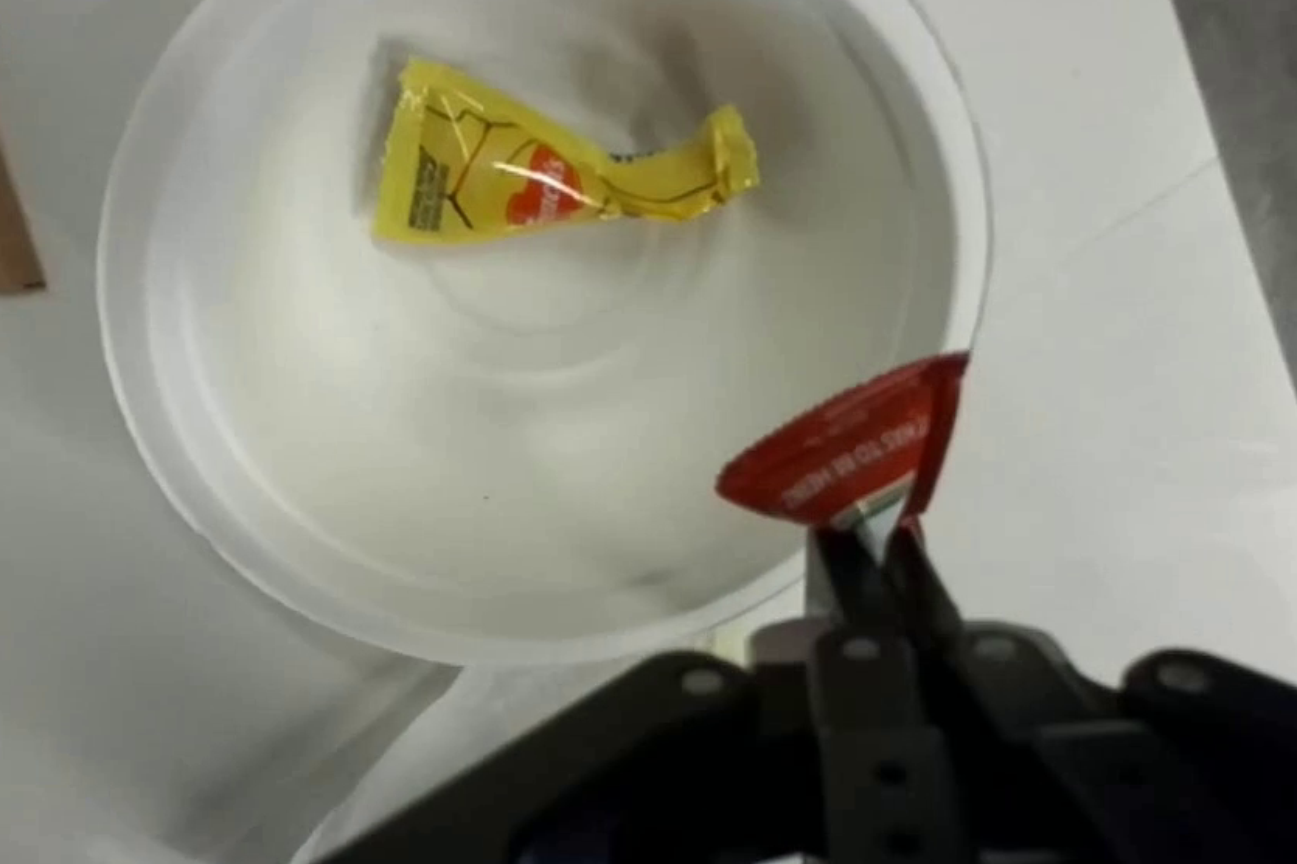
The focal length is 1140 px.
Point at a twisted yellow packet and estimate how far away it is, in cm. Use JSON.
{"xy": [552, 181], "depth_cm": 21.9}
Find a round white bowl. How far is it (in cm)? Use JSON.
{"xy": [510, 395], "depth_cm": 26.1}
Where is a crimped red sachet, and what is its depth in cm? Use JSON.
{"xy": [833, 460], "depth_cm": 15.8}
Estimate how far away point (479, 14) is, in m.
0.208
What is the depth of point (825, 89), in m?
0.205
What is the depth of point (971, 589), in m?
0.332
